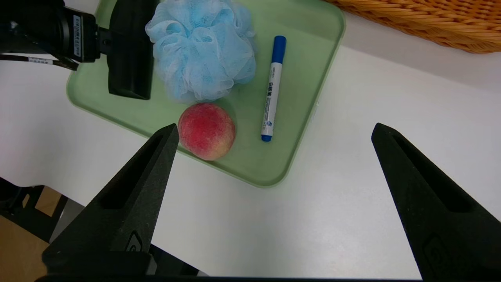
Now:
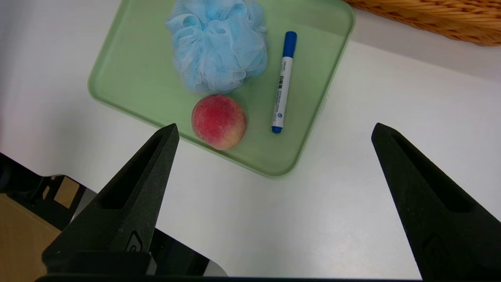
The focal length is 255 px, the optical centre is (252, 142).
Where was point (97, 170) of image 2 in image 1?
[80, 181]
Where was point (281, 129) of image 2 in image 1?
[270, 137]
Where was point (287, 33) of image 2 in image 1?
[276, 37]
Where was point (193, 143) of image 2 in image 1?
[183, 154]
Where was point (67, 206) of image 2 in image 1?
[50, 214]
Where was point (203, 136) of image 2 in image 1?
[190, 148]
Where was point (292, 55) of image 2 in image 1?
[281, 60]
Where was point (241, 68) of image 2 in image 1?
[229, 77]
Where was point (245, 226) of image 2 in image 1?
[236, 238]
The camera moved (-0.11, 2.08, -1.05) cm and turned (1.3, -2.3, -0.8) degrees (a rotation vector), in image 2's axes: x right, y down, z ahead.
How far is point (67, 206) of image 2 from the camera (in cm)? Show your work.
In image 1: (50, 214)
Lens distortion: small
Corrected for the turn = (50, 214) rotated by (-1.3, 2.3, 0.8) degrees = (64, 215)
Parallax in y = 215 - 206 = 9 px, too small to triangulate
Depth by eye ≈ 56.8 cm
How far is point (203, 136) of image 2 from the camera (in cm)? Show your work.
In image 1: (190, 148)
Lens distortion: small
Corrected for the turn = (190, 148) rotated by (-1.3, 2.3, 0.8) degrees = (201, 153)
Parallax in y = 153 - 136 = 17 px
Pixels from centre = 153 - 142 = 11 px
Depth = (focal length * move down - pixels from centre * move ahead) / parallax = (255 * 2.08 - 11 * (-1.05)) / 17 = (530.4 - (-11.55)) / 17 = 541.95 / 17 = 31.9 cm
